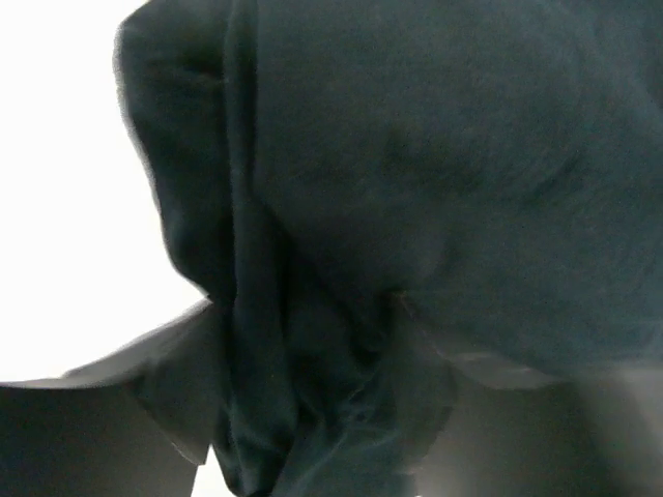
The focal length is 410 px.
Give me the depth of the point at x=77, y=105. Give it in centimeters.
10.7cm
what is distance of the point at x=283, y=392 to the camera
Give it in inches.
4.9in
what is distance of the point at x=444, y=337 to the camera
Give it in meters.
0.099m
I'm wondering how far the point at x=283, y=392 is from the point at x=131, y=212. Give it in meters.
0.072m
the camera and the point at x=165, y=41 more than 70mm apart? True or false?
True
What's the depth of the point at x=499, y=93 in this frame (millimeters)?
110mm
